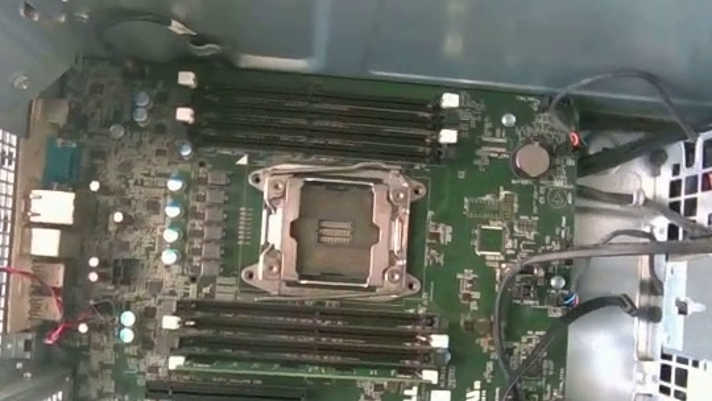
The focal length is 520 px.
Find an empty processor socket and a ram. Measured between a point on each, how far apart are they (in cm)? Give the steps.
Empty processor socket: pixel (330, 230), depth ≈ 30.3 cm
Ram: pixel (297, 363), depth ≈ 30.0 cm
Difference across the image ≈ 7.9 cm
Depth difference = 30.3 − 30.0 = 0.3 cm
Straight-line distance = √(difference across the image² + depth difference²) = √(7.9² + 0.3²) = 7.9 cm
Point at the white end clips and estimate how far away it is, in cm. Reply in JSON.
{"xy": [438, 343], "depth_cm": 29.0}
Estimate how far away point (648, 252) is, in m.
0.248
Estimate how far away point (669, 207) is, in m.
0.323
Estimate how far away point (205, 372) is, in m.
0.301
